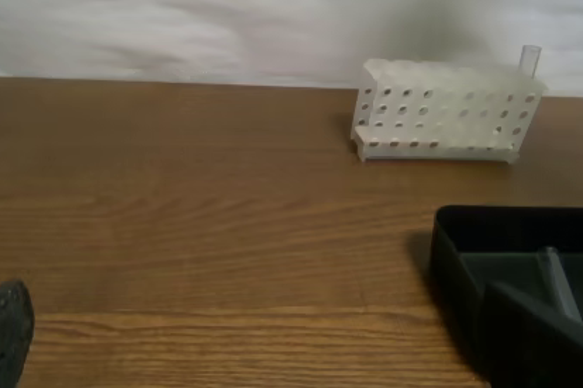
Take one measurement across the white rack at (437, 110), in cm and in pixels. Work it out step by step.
True size ≈ 18.7 cm
Opposite edges: (356, 104), (538, 104)
Apparent size = 538 - 356 = 182 px
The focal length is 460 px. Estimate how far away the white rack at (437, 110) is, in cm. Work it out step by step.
Distance from the camera = focal length * true size / apparent size = 460 * 18.7 / 182 = 47.3 cm
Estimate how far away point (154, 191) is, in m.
0.416
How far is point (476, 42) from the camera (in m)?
0.628
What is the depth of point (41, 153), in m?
0.458
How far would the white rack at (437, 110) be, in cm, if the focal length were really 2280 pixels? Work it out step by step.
Distance from the camera = focal length * true size / apparent size = 2280 * 18.7 / 182 = 234.3 cm
